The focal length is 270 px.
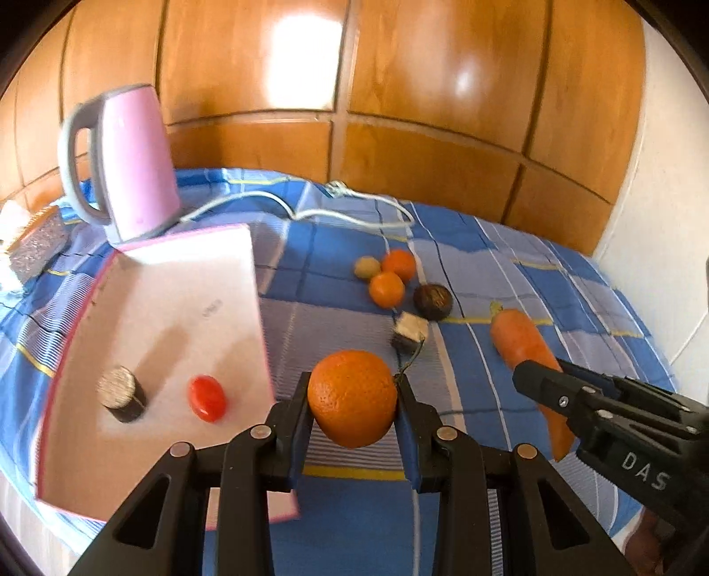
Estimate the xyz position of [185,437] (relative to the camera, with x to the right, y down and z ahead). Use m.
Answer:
(-0.106, 0.082, 0.136)

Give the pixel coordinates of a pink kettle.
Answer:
(126, 162)

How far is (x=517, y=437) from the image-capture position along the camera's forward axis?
0.538ft

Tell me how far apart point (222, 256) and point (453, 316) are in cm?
26.2

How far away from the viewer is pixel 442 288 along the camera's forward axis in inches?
10.52

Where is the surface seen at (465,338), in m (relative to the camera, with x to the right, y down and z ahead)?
(0.108, 0.029, 0.245)

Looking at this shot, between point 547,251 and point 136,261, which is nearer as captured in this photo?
point 136,261

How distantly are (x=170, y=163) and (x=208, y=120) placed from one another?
0.159 metres

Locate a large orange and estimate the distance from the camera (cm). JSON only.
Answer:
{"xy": [352, 398], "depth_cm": 8.9}

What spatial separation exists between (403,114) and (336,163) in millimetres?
157

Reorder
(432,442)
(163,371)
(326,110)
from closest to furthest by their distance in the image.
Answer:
(432,442) → (163,371) → (326,110)

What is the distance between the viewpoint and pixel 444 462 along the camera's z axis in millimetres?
67

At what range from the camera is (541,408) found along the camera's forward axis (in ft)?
0.373

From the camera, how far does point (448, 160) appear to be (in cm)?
44.1

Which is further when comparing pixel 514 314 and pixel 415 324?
pixel 415 324

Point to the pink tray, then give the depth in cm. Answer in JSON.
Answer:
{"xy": [186, 284], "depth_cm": 24.3}

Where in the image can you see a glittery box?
[38,242]

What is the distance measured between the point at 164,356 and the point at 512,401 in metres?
0.287

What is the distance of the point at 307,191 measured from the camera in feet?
1.395

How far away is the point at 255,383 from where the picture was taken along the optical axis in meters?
0.176

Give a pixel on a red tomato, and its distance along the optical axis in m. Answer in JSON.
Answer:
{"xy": [207, 398], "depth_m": 0.141}

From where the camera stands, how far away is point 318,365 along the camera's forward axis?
101mm
